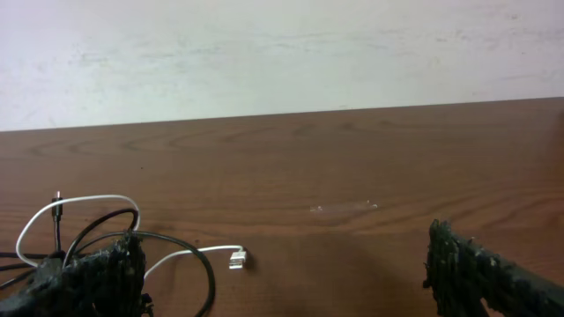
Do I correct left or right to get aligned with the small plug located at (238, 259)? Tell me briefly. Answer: From what I can see, left.
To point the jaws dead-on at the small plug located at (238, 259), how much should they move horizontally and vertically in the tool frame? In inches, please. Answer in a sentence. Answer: It's 1.8 in left and 6.0 in down.
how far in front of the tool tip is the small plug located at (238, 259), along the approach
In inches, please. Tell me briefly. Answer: About 6.2 in, forward only.
